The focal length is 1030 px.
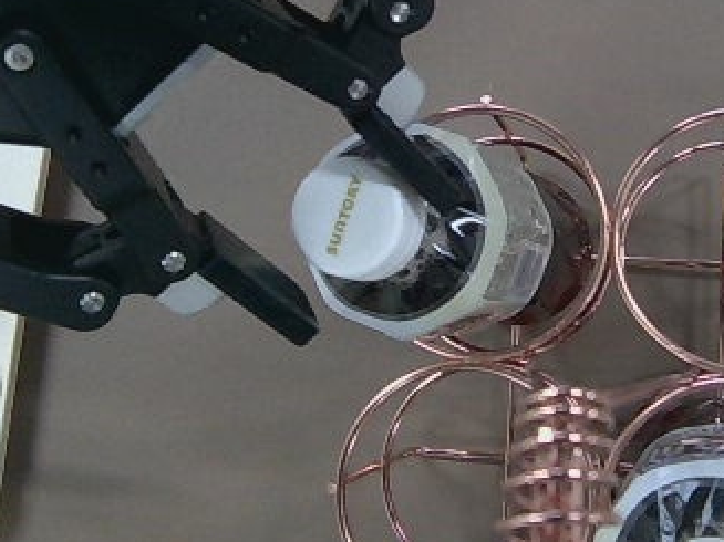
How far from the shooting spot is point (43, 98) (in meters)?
0.202

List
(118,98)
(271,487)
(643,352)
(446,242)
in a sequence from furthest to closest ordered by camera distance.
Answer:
(271,487) → (643,352) → (446,242) → (118,98)

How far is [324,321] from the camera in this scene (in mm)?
474

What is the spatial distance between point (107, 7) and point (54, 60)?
0.046 feet

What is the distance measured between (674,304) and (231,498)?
21.5 cm

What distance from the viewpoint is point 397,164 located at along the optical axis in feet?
0.822

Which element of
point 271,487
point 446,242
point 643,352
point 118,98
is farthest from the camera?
point 271,487

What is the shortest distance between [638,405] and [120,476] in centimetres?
23.5

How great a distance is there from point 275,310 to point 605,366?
0.237 metres

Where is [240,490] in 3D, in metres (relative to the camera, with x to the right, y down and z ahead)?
(-0.054, 0.097, 0.477)

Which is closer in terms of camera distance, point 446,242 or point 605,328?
point 446,242

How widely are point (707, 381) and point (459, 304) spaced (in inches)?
6.67

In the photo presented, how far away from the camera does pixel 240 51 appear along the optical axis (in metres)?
0.210

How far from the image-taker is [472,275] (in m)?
0.274

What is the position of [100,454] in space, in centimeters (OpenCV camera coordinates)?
(-11.8, 8.3, 49.1)

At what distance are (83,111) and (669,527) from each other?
18.3cm

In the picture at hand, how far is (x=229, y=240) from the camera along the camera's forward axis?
9.74 inches

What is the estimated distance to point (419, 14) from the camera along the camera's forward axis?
223mm

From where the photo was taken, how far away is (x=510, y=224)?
277 millimetres

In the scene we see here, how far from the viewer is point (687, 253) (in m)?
0.443

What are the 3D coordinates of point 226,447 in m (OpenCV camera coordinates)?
(-0.060, 0.079, 0.479)

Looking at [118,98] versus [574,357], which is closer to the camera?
[118,98]

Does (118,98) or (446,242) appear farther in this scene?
(446,242)
